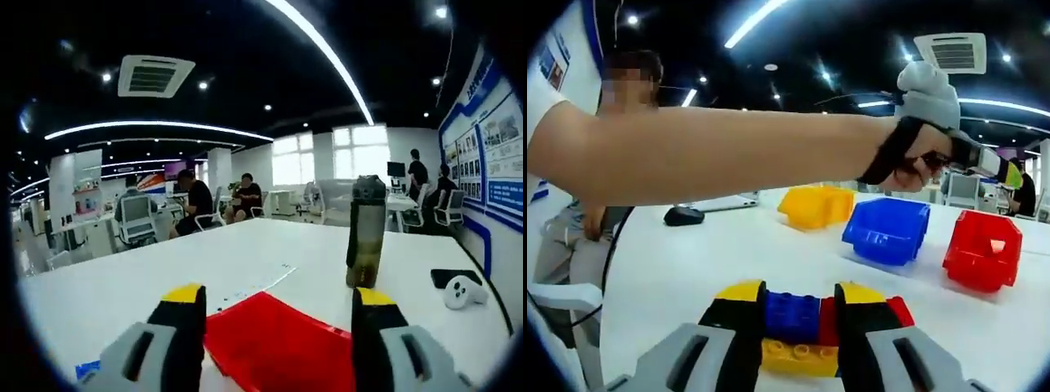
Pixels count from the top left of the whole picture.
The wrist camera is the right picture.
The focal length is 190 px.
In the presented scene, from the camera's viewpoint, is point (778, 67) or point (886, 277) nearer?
point (886, 277)

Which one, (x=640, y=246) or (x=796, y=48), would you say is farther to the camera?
(x=796, y=48)

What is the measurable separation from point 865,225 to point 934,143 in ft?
0.661

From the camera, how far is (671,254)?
0.796 feet

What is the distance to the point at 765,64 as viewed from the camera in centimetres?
270.9

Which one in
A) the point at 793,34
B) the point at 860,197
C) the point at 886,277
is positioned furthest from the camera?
the point at 793,34

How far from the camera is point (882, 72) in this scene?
7.871 feet

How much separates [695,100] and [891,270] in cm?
511.8

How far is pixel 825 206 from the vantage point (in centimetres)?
40.9

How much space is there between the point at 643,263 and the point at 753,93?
14.201 ft

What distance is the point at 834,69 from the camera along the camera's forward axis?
2647mm

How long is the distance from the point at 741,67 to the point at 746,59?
270 millimetres

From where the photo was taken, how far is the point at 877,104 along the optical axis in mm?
3680

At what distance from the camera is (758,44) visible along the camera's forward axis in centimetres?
215.3

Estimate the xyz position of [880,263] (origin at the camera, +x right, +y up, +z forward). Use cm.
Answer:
(13.5, -10.1, 24.5)

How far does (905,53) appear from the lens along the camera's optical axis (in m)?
1.732

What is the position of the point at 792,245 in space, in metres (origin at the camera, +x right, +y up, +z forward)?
(0.007, -0.086, 0.321)
